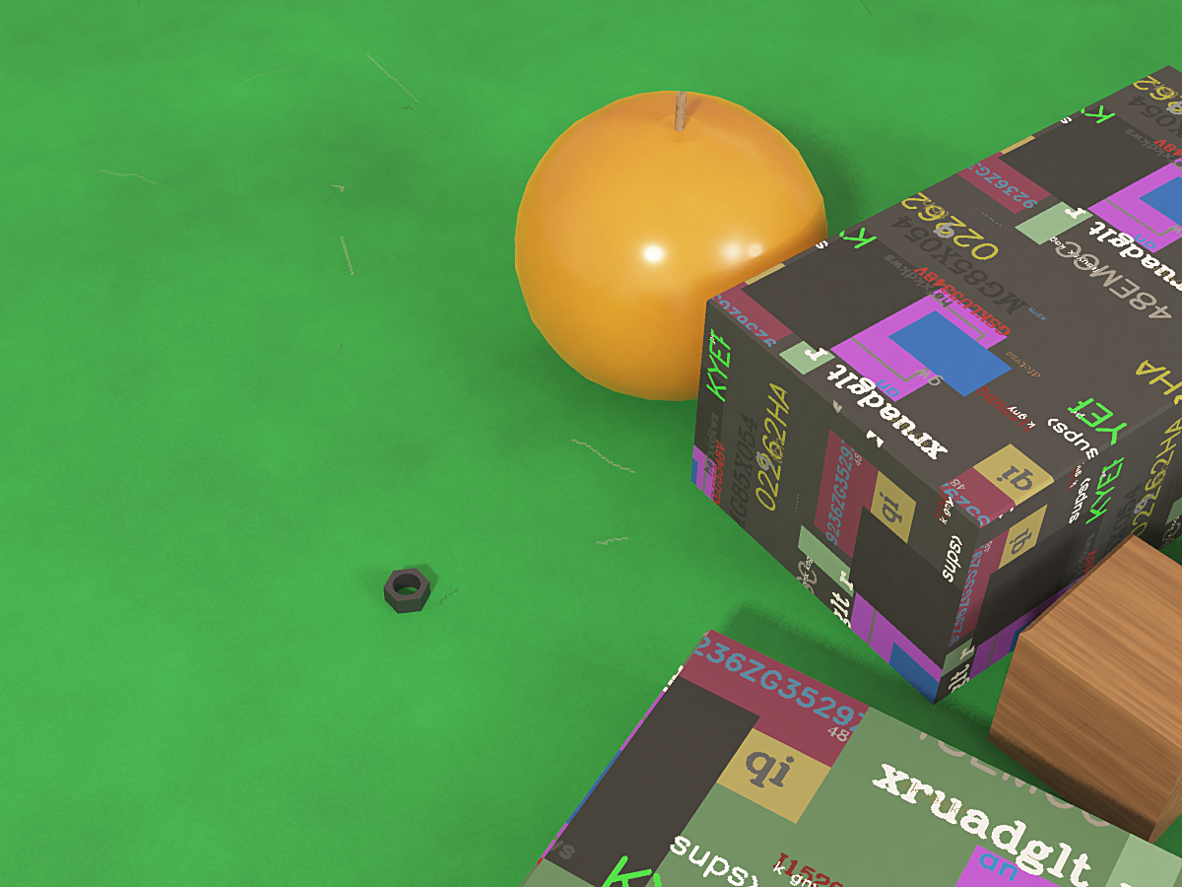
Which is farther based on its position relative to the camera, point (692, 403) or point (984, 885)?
point (692, 403)

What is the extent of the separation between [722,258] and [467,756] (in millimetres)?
132

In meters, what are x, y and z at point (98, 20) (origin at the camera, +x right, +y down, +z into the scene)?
(-0.166, -0.142, 0.608)

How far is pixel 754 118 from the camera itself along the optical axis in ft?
1.51

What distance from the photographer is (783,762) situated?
0.38m

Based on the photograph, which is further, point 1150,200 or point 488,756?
point 1150,200

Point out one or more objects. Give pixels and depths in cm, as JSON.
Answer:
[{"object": "nut", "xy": [403, 581], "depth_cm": 43.8}]

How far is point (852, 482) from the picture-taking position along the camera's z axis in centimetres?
40.5

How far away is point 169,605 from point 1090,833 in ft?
0.71

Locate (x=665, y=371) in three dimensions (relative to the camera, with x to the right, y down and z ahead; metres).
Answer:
(0.018, -0.018, 0.450)

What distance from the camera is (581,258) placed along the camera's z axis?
0.44m

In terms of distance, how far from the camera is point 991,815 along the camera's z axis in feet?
1.21

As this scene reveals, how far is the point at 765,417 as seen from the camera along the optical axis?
423 millimetres

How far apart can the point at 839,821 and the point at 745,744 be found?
2.6cm

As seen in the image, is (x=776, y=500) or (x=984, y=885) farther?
(x=776, y=500)

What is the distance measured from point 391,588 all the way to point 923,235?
0.506ft

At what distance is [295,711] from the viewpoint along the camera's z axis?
16.30 inches

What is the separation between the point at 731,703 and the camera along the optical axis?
1.266ft
